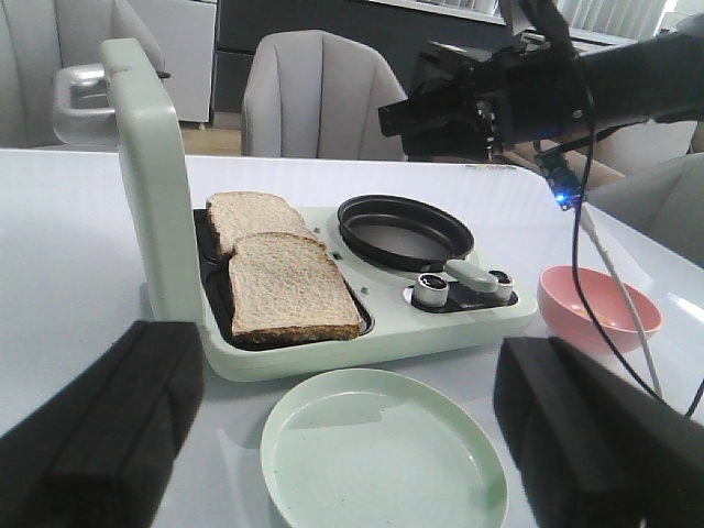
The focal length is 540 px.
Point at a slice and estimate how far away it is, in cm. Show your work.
Location: (292, 297)
Opposite edges: (232, 290), (344, 284)
Size in the image = √((344 - 232)² + (290 - 284)²) = 112 px
Actual size ≈ 10.2 cm
Distance = focal length · actual size / size in the image = 540 · 10.2 / 112 = 49.2 cm
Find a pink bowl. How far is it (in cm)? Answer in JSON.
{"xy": [565, 316], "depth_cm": 57.5}
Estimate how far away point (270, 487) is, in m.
0.358
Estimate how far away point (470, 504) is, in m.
0.394
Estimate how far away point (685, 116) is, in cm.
38.0
